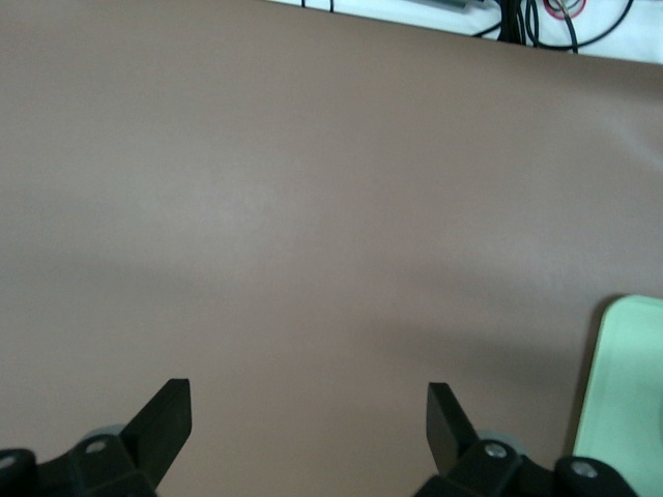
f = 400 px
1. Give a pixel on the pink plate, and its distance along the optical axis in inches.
not in view
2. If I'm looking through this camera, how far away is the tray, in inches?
18.2 inches
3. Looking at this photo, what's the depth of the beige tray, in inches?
beige tray not visible
